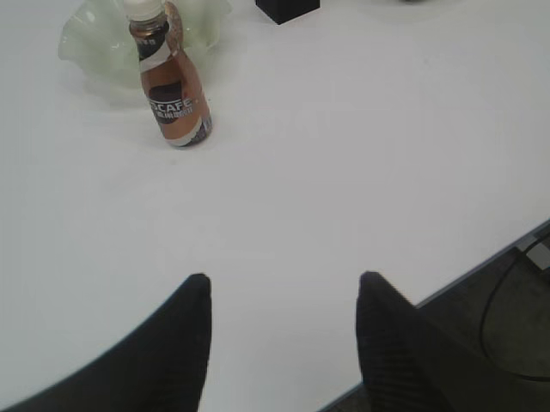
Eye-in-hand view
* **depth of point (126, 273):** 389 mm.
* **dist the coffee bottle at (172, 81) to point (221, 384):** 274 mm.
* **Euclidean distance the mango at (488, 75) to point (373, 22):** No mango in view.
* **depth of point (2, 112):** 543 mm.
